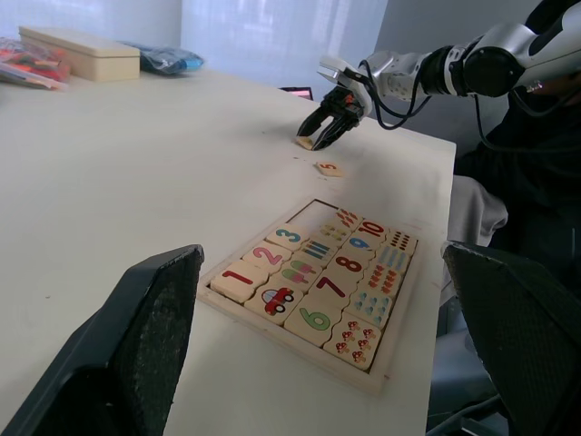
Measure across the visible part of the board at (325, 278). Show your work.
Actual span ≈ 12.8 cm
Edges: (254, 238), (402, 322)
Apparent span = √((402 − 254)² + (322 − 238)²) = 170 px
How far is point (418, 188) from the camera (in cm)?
48.2
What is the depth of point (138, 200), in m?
0.306
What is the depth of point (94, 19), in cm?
78.9
